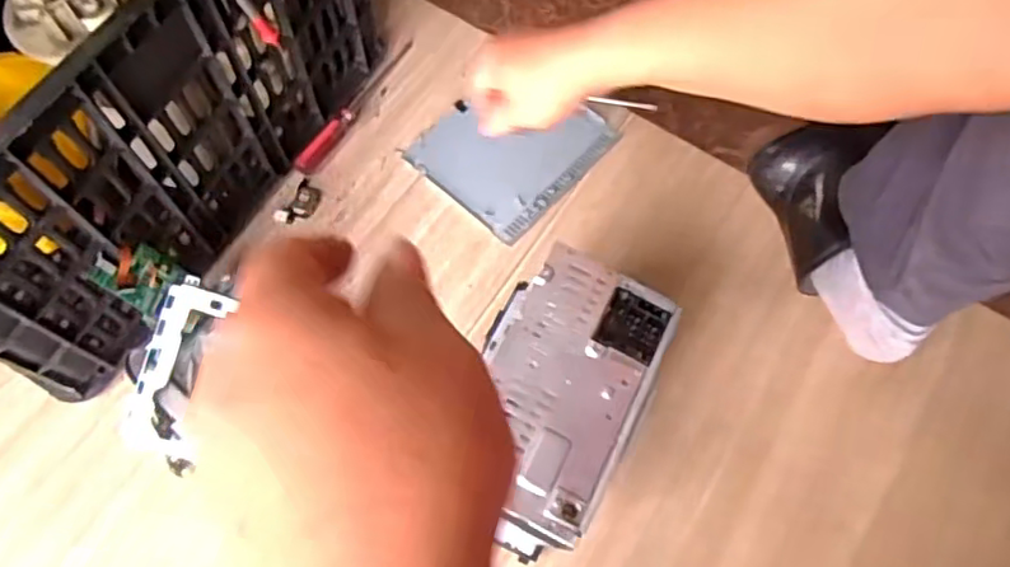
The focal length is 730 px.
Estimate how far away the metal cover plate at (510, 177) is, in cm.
77.5
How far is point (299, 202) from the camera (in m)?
0.736
